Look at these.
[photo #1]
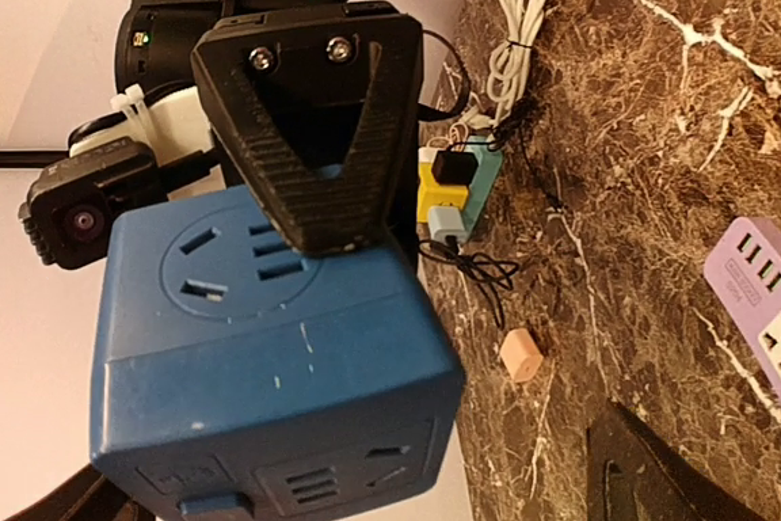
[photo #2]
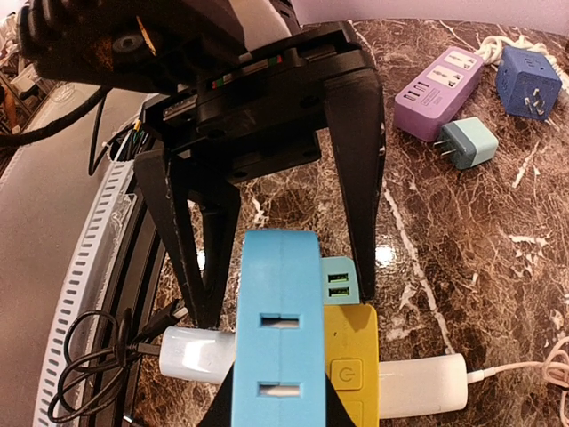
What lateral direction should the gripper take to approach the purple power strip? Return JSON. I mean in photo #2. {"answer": "right"}
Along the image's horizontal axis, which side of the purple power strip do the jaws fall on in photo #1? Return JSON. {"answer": "left"}
